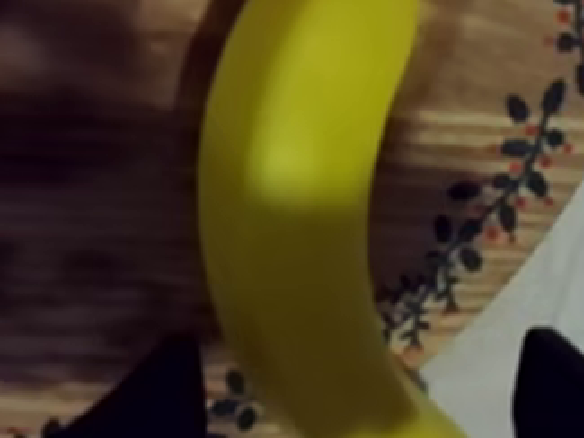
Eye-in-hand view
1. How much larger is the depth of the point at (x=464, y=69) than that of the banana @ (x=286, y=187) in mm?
28 mm
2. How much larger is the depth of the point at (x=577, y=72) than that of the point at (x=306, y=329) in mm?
22 mm
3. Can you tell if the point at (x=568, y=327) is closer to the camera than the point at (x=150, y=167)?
nope
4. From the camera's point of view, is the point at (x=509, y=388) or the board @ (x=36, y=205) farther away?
the point at (x=509, y=388)
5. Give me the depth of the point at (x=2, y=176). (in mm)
147 mm
